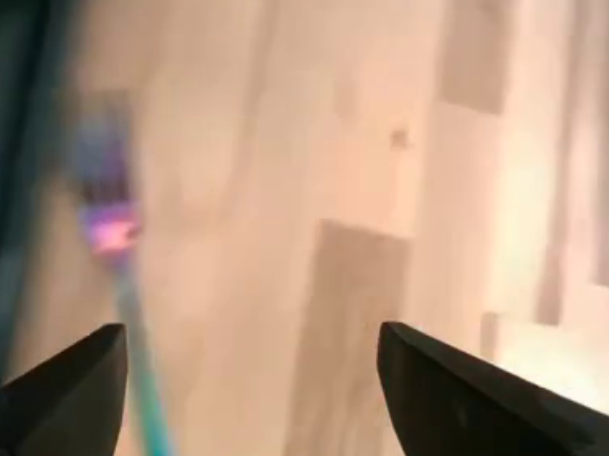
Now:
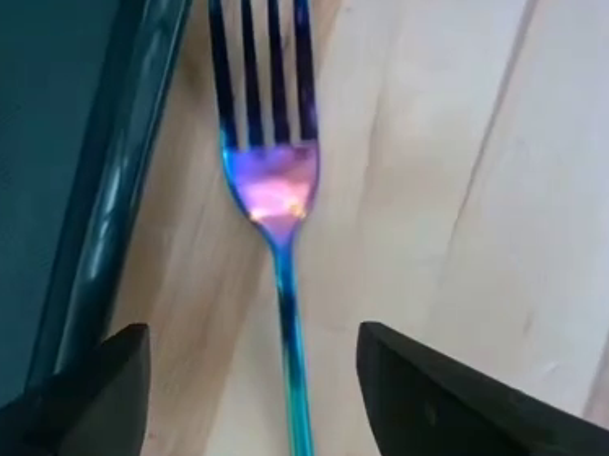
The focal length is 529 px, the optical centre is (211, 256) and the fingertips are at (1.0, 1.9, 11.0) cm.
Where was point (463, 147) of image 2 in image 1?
[219, 201]
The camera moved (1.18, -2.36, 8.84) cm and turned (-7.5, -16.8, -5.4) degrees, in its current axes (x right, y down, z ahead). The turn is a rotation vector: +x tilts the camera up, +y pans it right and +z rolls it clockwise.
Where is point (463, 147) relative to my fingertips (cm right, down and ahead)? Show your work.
Same point in image 1: (219, 201)
Lens distortion: small
With the camera's turn undone = (219, 201) rotated by (7.5, 16.8, 5.4) degrees = (391, 133)
Disparity in x = 391 - 463 = -72 px
Pixels from centre = 391 - 211 = 180 px
Depth = (focal length · move right - pixels from centre · move ahead) / disparity = (529 · 1.18 - 180 · 8.84) / (-72) = (624.22 - 1591.2) / (-72) = -966.98 / (-72) = 13.4 cm
Right of the camera = (x - centre x) · depth / focal length = (463 - 211) · 13.4 / 529 = 6.4 cm
Down from the camera = (y - centre y) · depth / focal length = (147 - 256) · 13.4 / 529 = -2.8 cm
Offset = (right, down, depth) - fingertips = (6.4, -2.8, 13.4) - (1.0, 1.9, 11.0) = (5.4, -4.7, 2.4) cm
Between the fingers? no
